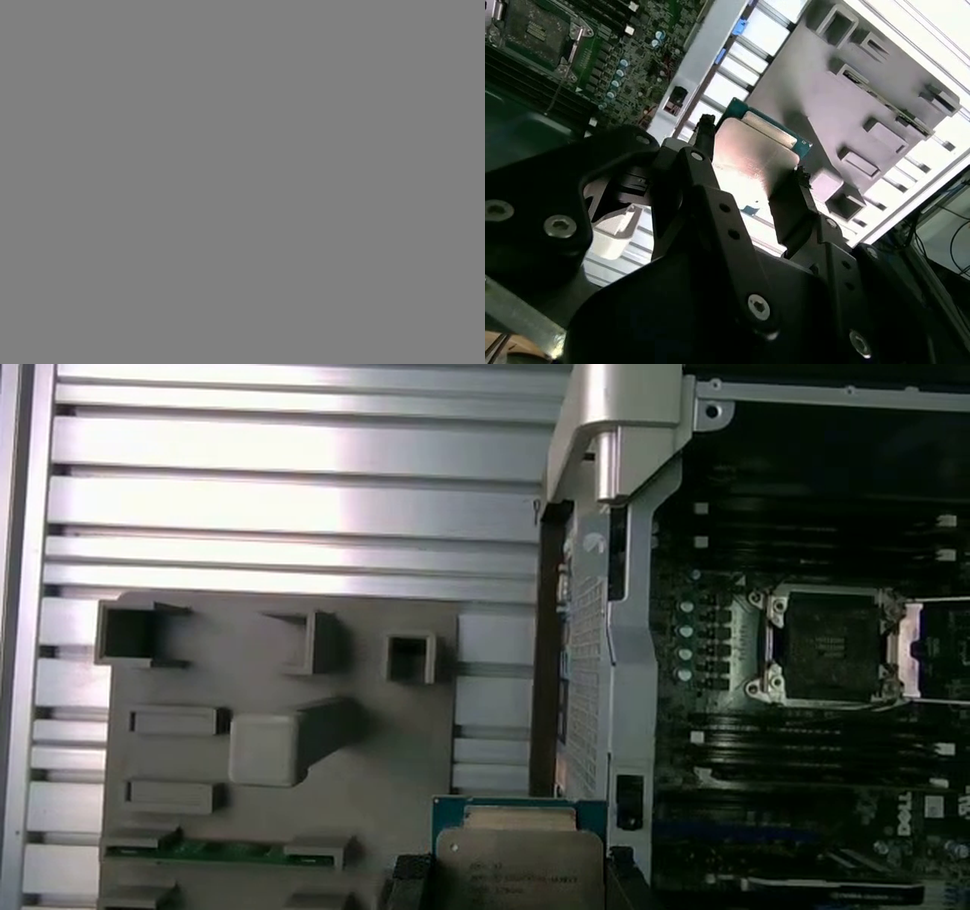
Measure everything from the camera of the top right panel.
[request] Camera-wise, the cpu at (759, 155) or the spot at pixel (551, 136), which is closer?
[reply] The cpu at (759, 155).
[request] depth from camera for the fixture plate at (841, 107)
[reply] 36.4 centimeters.
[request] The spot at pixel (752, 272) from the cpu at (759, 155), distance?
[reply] 7.9 centimeters.
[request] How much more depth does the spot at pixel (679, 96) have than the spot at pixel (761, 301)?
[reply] 13.1 centimeters.
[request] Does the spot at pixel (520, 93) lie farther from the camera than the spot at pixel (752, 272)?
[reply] Yes.
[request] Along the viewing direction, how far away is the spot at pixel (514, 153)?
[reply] 29.3 centimeters.
